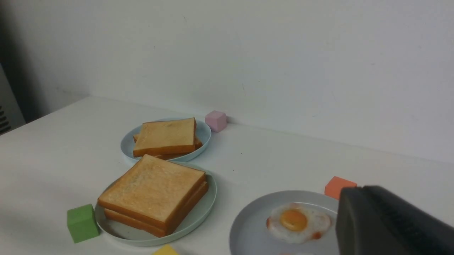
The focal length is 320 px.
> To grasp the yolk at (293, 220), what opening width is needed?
3.7 cm
